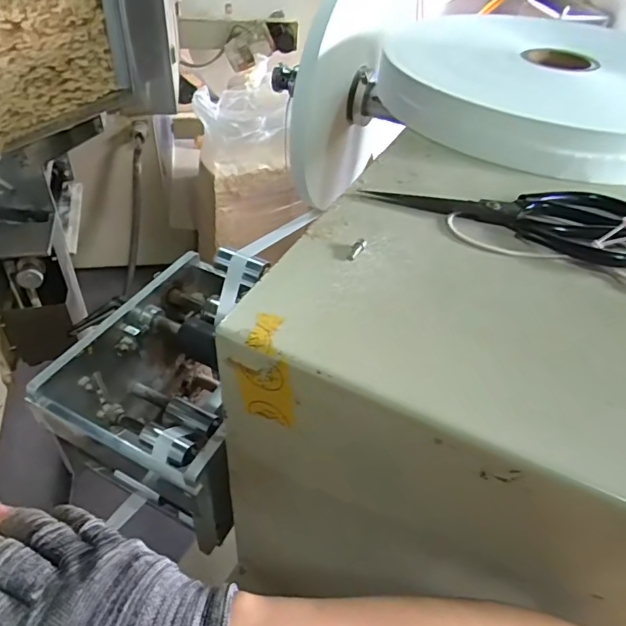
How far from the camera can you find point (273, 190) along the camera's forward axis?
1790 mm

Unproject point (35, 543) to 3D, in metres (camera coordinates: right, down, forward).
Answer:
(-0.152, 0.126, 0.256)

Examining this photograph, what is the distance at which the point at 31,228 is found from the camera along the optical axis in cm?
112.5

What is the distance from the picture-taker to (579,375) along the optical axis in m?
0.35

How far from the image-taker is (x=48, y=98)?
102.7 cm

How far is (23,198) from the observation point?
1136 mm

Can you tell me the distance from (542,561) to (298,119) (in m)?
0.64

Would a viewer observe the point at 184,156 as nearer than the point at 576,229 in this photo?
No

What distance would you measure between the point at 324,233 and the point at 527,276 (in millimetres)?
165

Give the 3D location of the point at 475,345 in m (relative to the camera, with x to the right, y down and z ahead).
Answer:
(0.122, 0.025, 0.377)

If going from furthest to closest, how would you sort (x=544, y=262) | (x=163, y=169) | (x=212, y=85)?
(x=212, y=85)
(x=163, y=169)
(x=544, y=262)

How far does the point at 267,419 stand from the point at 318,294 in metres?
0.10

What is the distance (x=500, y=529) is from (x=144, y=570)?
22.3 centimetres

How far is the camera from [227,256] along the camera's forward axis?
0.73 metres

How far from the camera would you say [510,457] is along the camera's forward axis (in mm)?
278

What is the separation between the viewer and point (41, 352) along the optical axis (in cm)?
120.9

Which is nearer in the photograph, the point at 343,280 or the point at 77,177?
the point at 343,280

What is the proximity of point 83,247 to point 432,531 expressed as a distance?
2.03 meters

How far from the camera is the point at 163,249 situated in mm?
2081

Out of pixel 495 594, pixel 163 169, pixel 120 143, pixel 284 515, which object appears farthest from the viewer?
pixel 163 169

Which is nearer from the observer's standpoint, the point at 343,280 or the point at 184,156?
the point at 343,280

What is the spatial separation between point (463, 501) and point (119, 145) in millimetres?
1896

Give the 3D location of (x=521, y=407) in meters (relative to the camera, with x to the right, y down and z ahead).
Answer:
(0.158, 0.072, 0.379)
